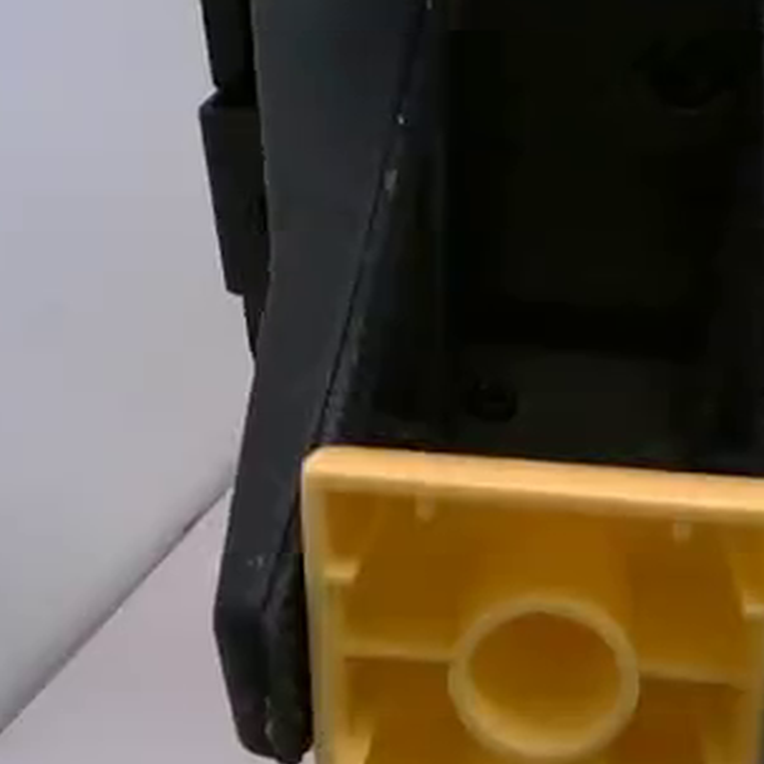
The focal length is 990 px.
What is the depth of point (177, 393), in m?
0.761
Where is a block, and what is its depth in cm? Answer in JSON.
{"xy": [544, 750], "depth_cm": 7.1}
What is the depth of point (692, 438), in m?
0.134
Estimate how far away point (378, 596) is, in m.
0.069
